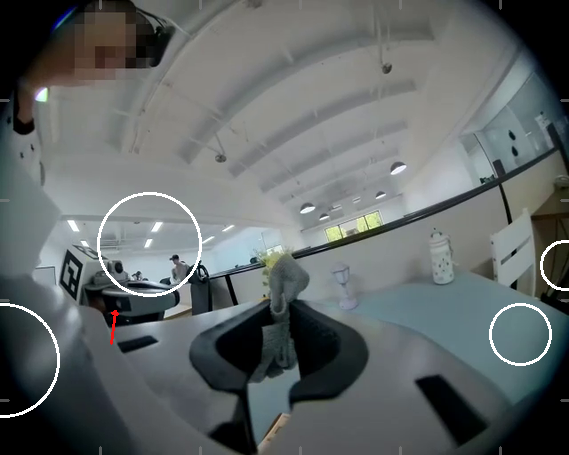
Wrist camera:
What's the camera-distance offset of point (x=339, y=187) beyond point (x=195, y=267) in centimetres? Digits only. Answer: 457
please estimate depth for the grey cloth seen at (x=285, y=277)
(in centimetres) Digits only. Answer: 10
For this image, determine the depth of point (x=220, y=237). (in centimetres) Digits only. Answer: 574
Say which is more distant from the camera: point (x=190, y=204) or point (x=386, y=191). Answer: point (x=386, y=191)
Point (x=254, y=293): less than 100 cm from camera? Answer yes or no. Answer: yes
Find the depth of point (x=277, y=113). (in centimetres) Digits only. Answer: 218
